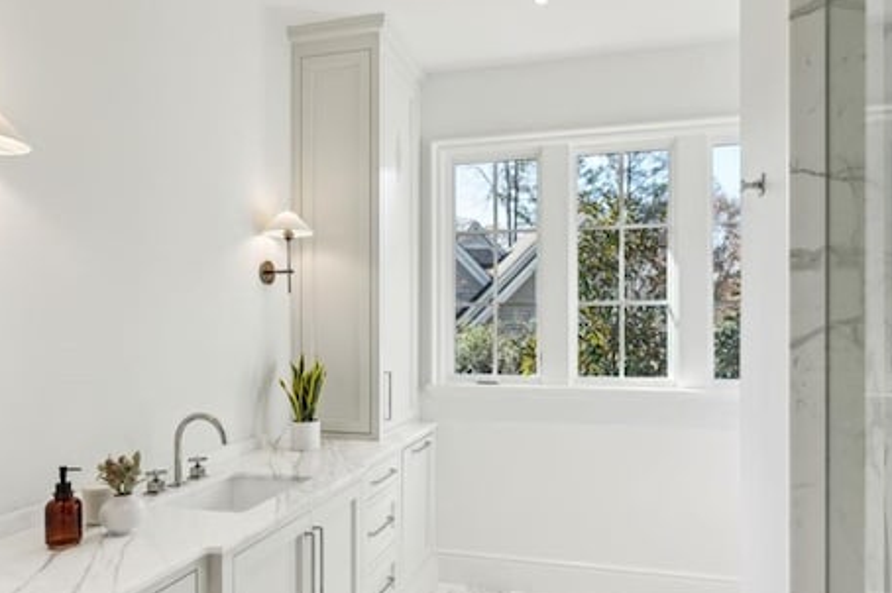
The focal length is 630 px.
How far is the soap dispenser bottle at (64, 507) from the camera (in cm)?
145.1
